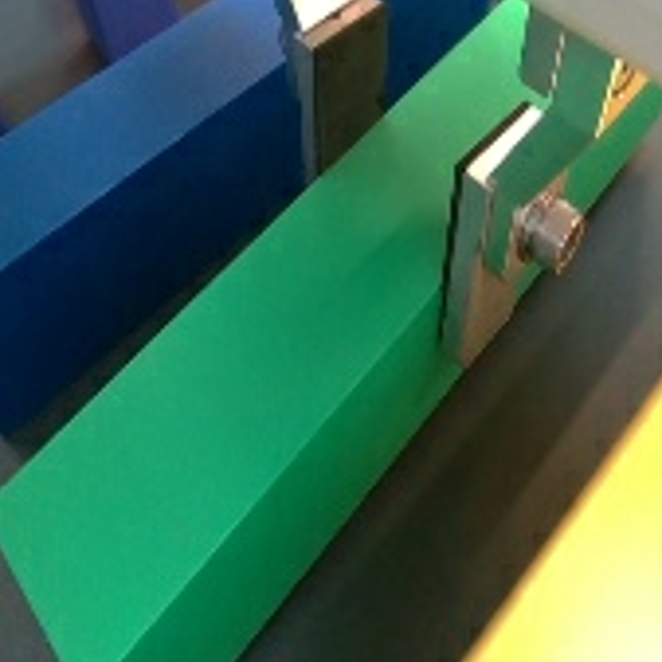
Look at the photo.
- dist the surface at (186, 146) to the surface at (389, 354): 8.3 centimetres
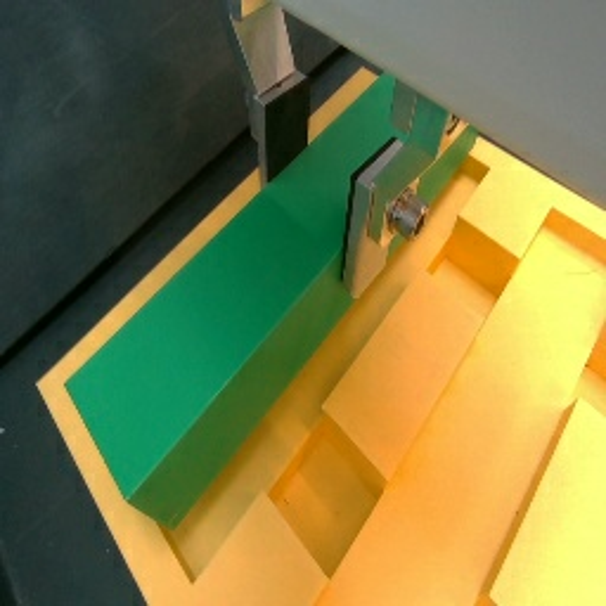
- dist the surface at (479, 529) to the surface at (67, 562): 18.8 centimetres
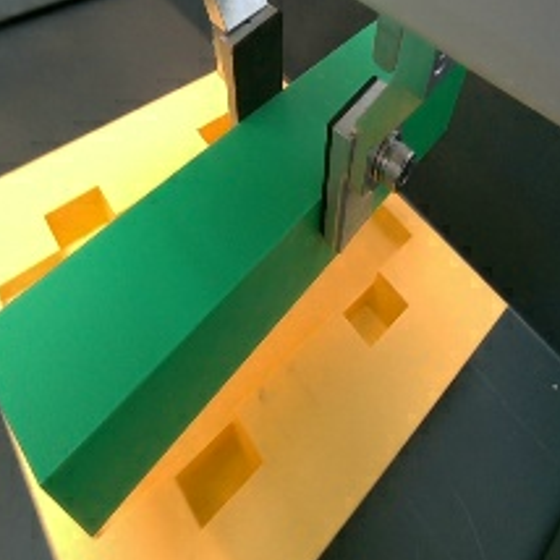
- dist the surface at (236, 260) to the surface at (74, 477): 5.3 centimetres
